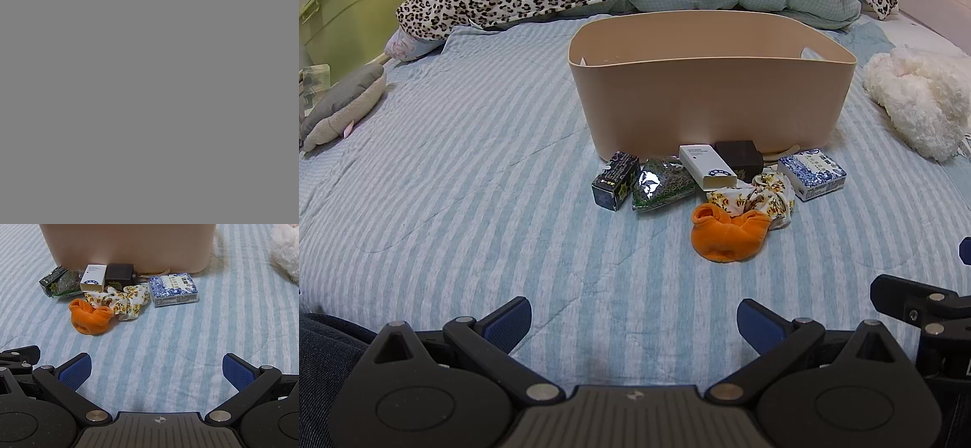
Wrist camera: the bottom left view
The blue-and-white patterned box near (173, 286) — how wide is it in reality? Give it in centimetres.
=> about 6.5 centimetres
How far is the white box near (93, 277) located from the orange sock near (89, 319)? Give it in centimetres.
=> about 6.4 centimetres
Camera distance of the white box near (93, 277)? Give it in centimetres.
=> about 28.2 centimetres
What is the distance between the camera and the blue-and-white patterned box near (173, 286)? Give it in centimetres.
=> about 29.1 centimetres
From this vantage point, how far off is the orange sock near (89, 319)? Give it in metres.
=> about 0.253 metres
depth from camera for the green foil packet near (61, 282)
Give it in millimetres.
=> about 292 millimetres
